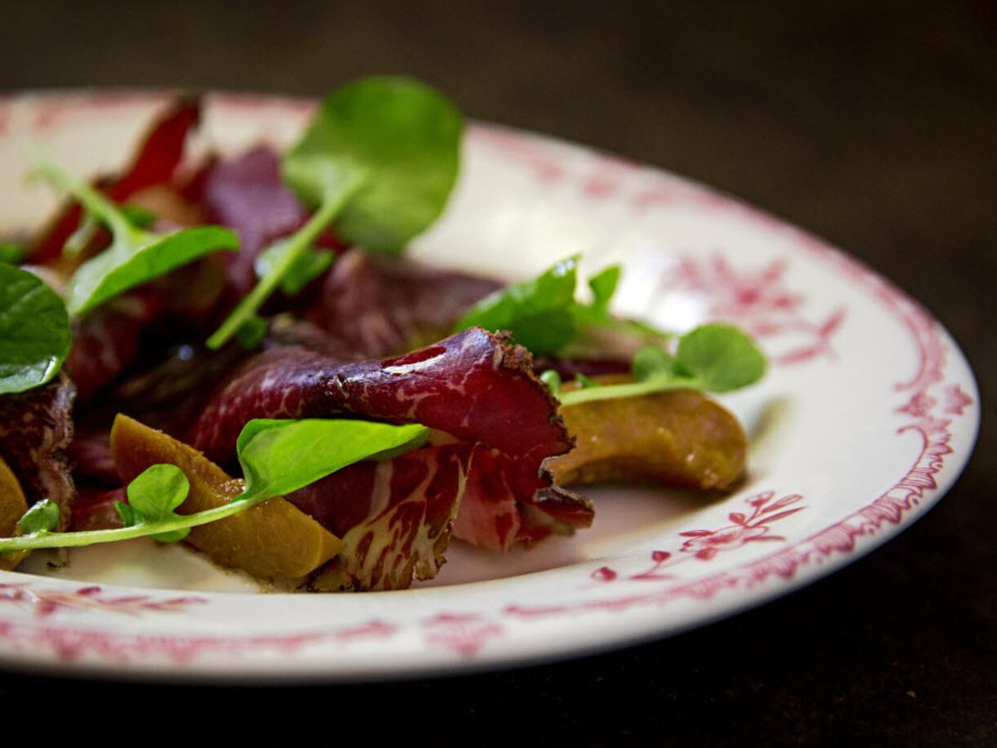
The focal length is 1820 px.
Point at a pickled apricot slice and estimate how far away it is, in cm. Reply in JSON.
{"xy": [239, 533], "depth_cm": 30.1}
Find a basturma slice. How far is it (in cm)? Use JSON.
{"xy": [436, 399], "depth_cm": 29.6}
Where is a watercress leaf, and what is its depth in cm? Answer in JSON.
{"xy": [125, 244], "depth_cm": 35.6}
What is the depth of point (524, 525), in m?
0.313
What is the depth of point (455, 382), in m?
0.295
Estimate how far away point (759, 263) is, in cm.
41.8
